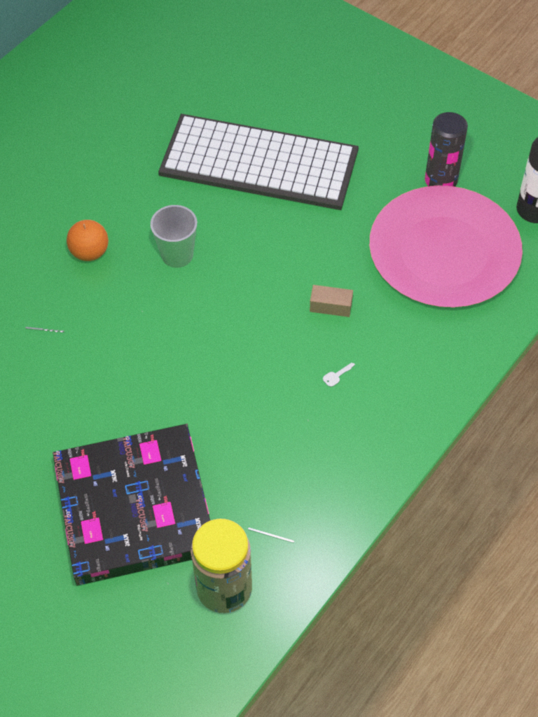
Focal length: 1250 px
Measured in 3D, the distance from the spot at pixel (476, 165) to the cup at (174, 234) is 0.50 m.
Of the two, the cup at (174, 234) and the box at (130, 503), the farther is the cup.
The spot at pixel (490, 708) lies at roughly 2.45 m from the camera.
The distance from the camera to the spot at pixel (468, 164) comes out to 2.03 m.
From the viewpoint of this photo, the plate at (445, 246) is 1.94 m away.
